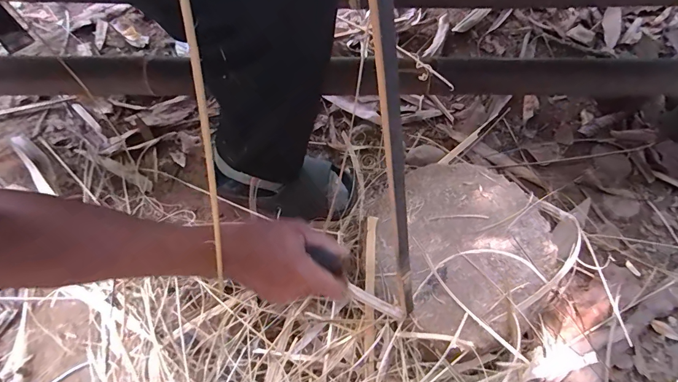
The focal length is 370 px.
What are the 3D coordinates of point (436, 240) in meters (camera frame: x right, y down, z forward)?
(0.130, 0.065, 0.473)

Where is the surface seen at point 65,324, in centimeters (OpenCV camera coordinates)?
(-43.9, 21.7, 62.2)

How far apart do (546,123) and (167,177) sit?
772 millimetres

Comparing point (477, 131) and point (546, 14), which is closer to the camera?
point (477, 131)

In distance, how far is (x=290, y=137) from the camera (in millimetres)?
444

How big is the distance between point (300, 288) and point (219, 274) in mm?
87

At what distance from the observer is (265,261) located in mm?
370

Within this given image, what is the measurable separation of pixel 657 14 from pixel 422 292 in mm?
955

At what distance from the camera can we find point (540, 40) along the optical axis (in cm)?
83.9

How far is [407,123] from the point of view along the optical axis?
762 mm

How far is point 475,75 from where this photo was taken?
603 millimetres

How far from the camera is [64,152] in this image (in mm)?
758

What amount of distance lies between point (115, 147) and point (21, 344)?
36.3 cm

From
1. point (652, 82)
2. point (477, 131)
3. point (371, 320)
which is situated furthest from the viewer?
point (477, 131)

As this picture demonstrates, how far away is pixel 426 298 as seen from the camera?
0.447 m

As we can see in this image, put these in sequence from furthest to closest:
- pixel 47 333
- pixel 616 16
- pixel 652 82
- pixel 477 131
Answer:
pixel 616 16, pixel 477 131, pixel 47 333, pixel 652 82

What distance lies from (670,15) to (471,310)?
0.944 meters

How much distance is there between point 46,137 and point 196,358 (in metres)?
0.560

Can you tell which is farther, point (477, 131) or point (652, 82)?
point (477, 131)

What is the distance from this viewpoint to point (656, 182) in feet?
2.208

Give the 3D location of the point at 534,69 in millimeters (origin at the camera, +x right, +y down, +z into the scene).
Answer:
(314, -193, 567)

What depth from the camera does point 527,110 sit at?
2.499ft

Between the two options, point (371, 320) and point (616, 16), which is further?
point (616, 16)
